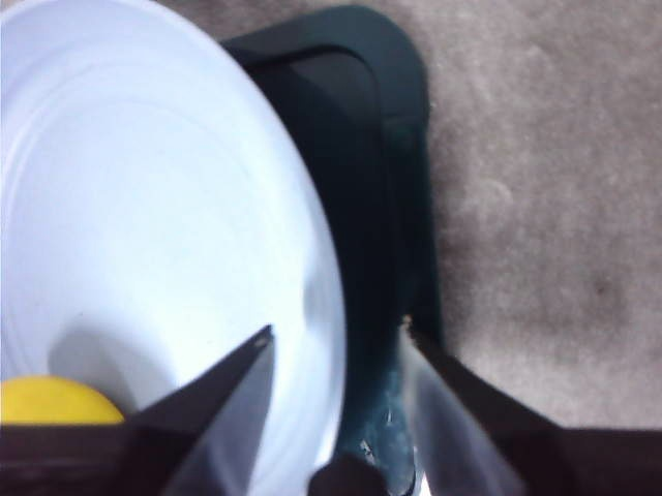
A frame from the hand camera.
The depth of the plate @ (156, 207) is 6.6 inches.
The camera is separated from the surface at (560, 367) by 5.2 inches.
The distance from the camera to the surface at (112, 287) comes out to 7.1 inches.
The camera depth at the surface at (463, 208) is 5.4 inches.
